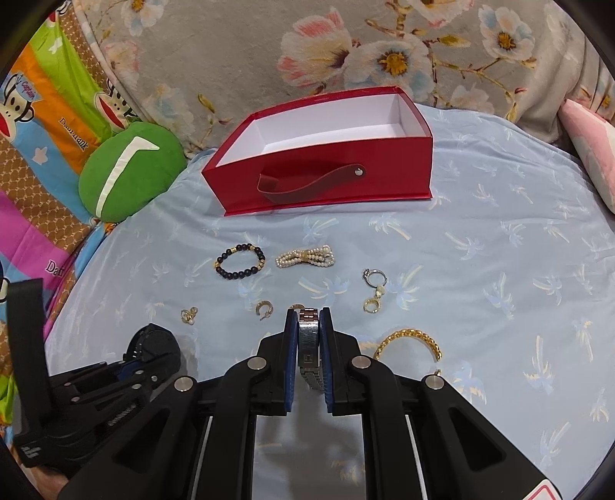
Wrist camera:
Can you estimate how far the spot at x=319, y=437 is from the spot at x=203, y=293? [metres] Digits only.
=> 0.21
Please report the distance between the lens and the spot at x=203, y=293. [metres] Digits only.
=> 0.27
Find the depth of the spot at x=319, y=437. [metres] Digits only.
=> 0.14
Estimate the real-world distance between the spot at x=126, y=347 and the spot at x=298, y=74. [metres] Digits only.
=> 0.62
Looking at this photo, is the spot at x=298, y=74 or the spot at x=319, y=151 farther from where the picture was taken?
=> spot at x=298, y=74
